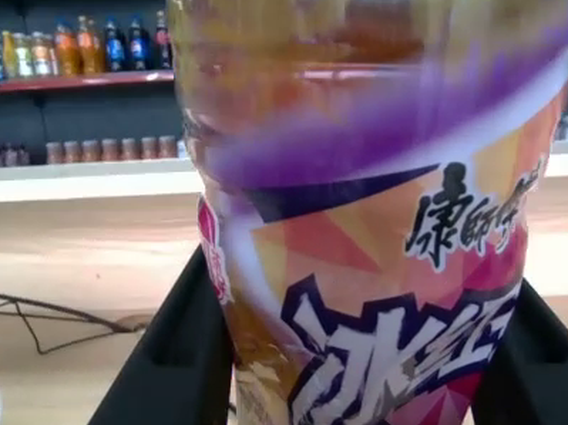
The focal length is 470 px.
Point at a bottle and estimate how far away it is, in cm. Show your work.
Location: (116, 46)
Opposite edges: (112, 18), (118, 69)
Span in the image = √((118 − 112)² + (69 − 18)²) = 51 px
True span ≈ 17.3 cm
Depth = focal length × true span / span in the image = 470 × 17.3 / 51 = 159.4 cm
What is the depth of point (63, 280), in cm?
55.4
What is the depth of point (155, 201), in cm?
51.5
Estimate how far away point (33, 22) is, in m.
1.60
